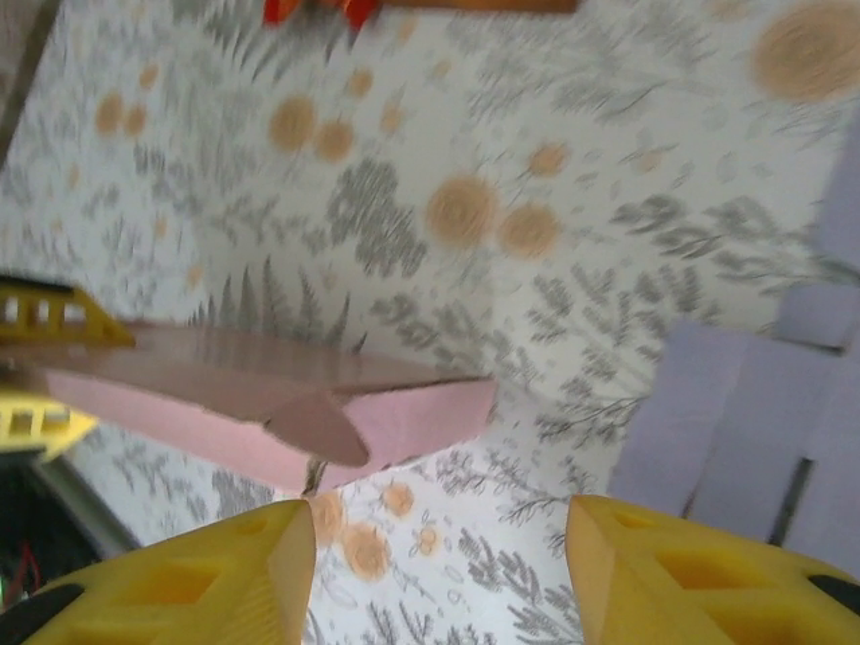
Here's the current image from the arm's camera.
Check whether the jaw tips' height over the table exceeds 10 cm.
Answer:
Yes.
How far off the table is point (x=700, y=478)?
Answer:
About 1.7 cm.
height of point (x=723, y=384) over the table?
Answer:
About 1.8 cm.
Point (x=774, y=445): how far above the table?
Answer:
About 1.6 cm.
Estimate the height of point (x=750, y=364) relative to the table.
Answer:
About 2.0 cm.
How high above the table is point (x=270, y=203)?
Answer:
About 0.0 cm.
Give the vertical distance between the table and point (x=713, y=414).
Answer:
About 1.7 cm.
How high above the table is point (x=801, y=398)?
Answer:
About 1.7 cm.
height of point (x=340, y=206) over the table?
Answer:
About 0.0 cm.
